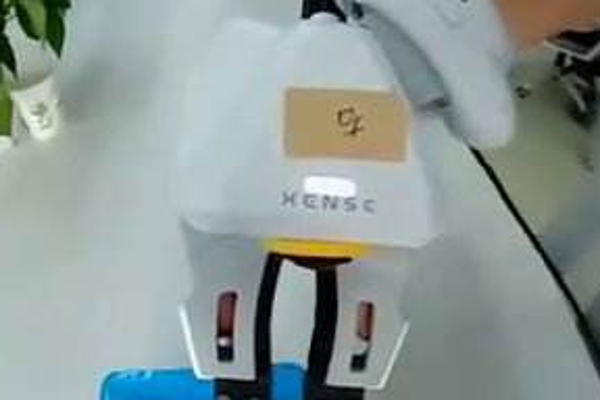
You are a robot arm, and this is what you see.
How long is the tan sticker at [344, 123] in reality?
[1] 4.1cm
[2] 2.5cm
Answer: [2] 2.5cm
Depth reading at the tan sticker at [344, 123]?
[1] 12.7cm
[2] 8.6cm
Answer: [2] 8.6cm
